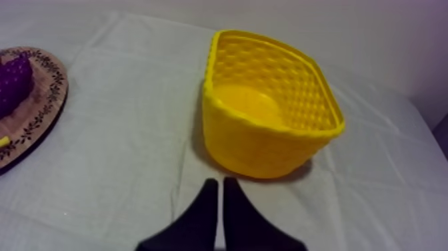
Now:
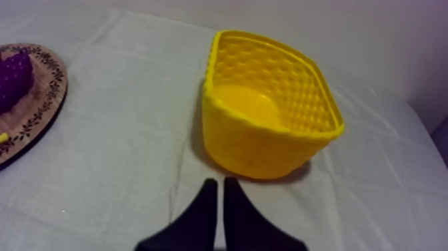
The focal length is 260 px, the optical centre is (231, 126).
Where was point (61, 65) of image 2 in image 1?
[61, 68]
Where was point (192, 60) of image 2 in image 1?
[192, 60]
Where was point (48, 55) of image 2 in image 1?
[48, 59]
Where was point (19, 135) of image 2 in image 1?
[20, 139]
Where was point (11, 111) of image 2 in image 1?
[11, 115]
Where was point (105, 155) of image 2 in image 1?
[106, 157]
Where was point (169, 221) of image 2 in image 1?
[170, 222]
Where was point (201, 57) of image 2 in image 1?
[201, 58]
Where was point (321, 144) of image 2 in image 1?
[322, 142]
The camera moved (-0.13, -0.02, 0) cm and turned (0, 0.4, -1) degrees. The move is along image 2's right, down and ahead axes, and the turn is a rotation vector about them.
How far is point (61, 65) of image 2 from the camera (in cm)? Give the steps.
Same point in image 1: (61, 68)
Lens distortion: too large to triangulate
Depth by eye ≈ 35.5 cm
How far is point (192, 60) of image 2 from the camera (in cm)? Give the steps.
Same point in image 1: (192, 60)
Lens distortion: small
With the camera's turn undone = (192, 60) rotated by (0, -0.4, 1) degrees = (191, 59)
Shift in x = 191 - 192 = -1 px, too small to triangulate
Depth by eye ≈ 49.0 cm
